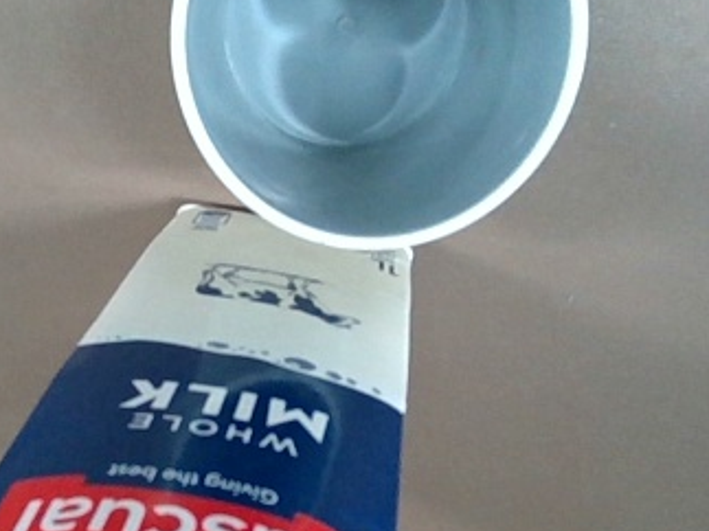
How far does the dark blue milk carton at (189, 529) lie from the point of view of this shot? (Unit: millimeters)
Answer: 107
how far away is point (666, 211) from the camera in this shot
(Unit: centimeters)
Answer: 29.0
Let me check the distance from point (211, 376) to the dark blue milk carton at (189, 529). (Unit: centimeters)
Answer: 4.0
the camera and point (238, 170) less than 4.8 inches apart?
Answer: No
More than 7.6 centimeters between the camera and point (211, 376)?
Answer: Yes
